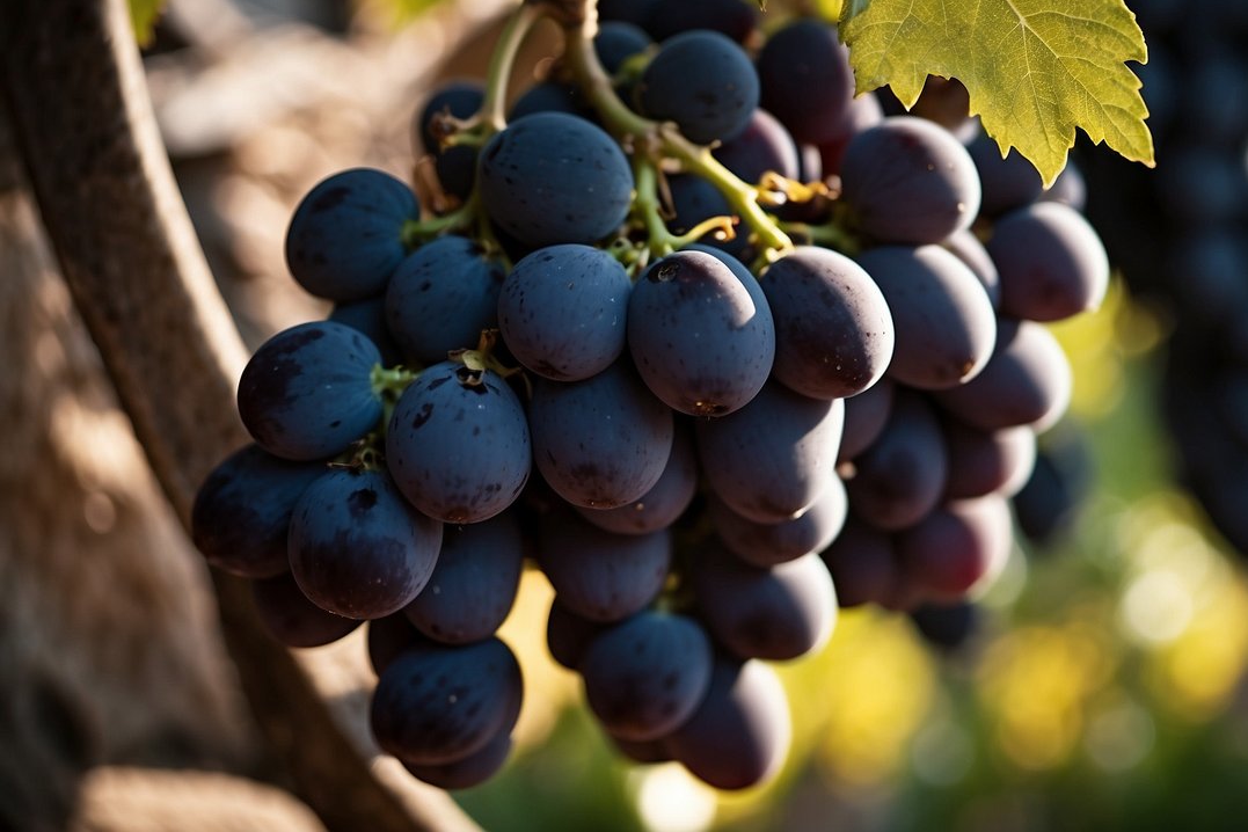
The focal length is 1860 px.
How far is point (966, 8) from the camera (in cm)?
24.7
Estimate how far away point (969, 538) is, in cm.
30.0
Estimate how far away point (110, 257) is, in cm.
28.2
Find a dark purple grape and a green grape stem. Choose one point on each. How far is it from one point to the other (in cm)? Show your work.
Dark purple grape: at (699, 335), depth: about 23.5 cm
Green grape stem: at (671, 145), depth: about 26.2 cm
Gap in the image plane: about 2.7 cm
Depth gap = 26.2 - 23.5 = 2.7 cm
Distance = sqrt(gap in the image plane^2 + depth gap^2) = sqrt(2.7^2 + 2.7^2) = 3.8 cm
